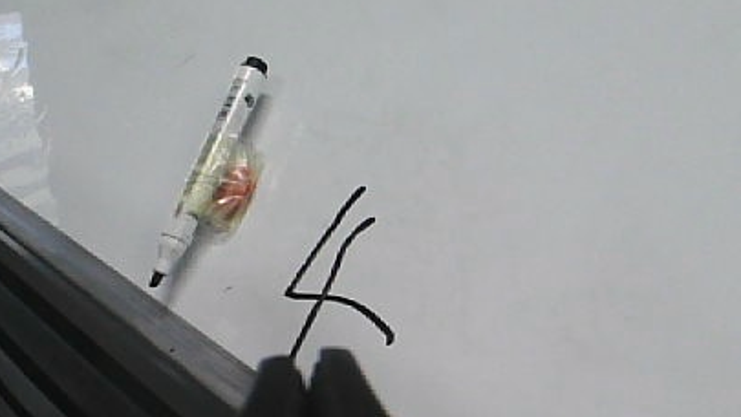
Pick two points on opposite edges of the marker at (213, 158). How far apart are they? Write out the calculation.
Real span: about 13.1 cm
Edges: (155, 286), (260, 58)
Span in the image = sqrt((260 - 155)^2 + (286 - 58)^2) = 251 px
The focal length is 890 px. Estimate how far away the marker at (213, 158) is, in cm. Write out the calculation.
Distance = focal length * real span / span in the image = 890 * 13.1 / 251 = 46.5 cm
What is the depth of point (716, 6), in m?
0.36
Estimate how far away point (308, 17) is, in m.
0.50
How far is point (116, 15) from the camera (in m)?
0.61
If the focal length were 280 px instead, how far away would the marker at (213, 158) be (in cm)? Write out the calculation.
Distance = focal length * real span / span in the image = 280 * 13.1 / 251 = 14.6 cm
